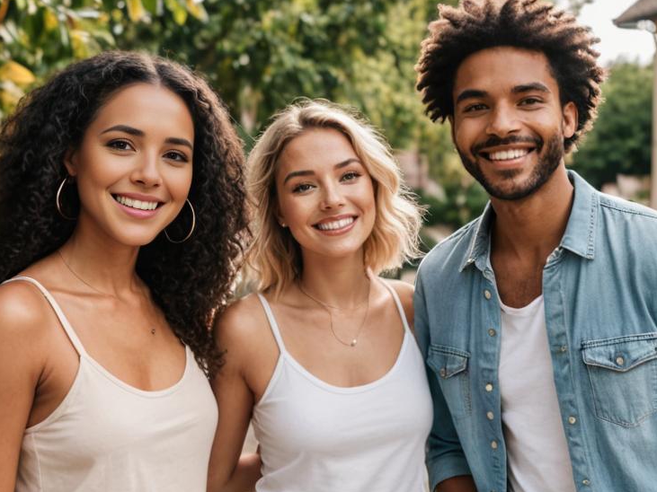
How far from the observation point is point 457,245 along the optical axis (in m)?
2.91

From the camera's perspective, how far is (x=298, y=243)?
3196 millimetres

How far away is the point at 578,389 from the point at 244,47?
234 inches

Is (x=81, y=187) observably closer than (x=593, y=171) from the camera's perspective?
Yes

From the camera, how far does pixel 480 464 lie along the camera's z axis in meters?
2.65

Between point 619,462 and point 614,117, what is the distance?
1209 inches

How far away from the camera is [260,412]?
9.09ft

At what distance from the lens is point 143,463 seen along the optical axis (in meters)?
2.28

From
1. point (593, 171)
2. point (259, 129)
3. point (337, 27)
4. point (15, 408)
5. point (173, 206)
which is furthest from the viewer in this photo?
point (593, 171)

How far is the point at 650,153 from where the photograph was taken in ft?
103

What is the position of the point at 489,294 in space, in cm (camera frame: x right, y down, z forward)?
(47, 14, 266)

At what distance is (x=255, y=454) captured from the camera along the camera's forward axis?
3079 mm

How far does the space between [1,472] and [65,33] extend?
8.76 feet

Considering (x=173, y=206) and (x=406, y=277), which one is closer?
(x=173, y=206)

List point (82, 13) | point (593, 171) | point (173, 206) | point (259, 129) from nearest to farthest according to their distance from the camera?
1. point (173, 206)
2. point (82, 13)
3. point (259, 129)
4. point (593, 171)

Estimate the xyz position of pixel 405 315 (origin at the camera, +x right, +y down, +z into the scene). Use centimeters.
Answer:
(26, 24, 310)

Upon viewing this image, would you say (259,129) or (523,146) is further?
(259,129)

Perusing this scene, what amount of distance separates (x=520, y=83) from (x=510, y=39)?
0.14 meters

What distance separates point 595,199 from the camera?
2.61m

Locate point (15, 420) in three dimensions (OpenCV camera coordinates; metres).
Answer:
(-0.72, 0.40, 2.13)

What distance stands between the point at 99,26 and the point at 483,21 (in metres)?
3.44

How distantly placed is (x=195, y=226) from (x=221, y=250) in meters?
0.11

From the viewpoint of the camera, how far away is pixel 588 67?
9.03 feet
